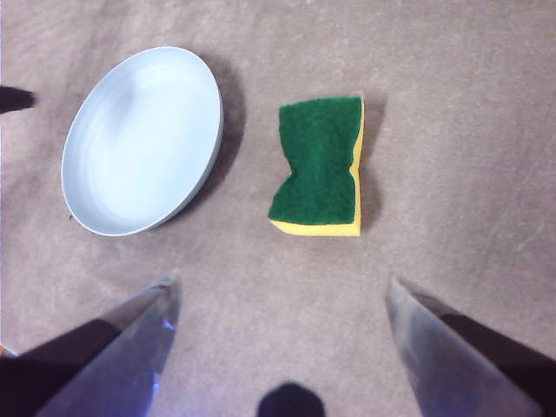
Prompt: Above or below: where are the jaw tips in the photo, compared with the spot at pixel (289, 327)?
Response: In the photo, the jaw tips are above the spot at pixel (289, 327).

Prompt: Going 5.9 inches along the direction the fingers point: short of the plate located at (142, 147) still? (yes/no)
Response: yes

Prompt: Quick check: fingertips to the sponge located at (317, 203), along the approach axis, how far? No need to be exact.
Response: 6 inches ahead.

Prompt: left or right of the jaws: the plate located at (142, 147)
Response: For the plate located at (142, 147), it's left.

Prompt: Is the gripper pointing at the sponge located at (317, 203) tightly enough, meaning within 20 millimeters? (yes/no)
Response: no

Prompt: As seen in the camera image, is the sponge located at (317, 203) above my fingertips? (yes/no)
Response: Yes.

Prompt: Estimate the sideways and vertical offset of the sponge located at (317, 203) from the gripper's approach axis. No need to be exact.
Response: It's 1 inch to the right and 1 inch down in the gripper's frame.

